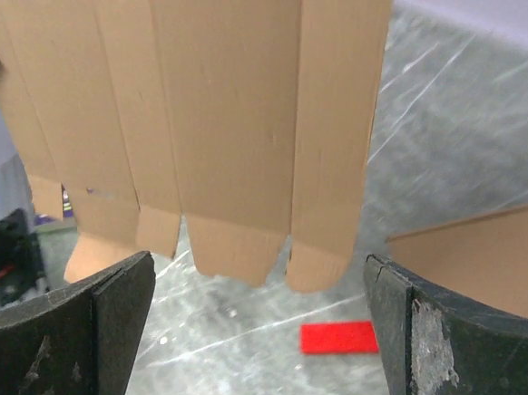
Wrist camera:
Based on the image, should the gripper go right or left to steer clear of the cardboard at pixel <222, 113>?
Right
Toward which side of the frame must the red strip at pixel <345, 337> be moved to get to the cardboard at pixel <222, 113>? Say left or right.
Left
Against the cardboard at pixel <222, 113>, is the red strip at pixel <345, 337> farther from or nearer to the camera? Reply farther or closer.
Farther
